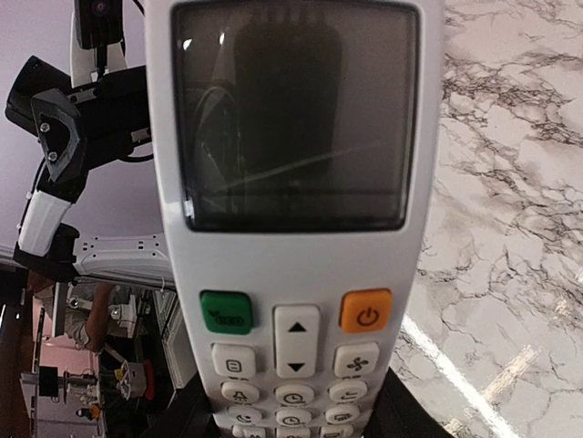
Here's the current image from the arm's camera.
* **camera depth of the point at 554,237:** 21.5 cm
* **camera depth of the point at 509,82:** 27.0 cm
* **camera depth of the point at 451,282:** 29.6 cm
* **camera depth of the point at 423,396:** 28.3 cm
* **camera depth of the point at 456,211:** 30.8 cm
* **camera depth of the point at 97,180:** 63.4 cm
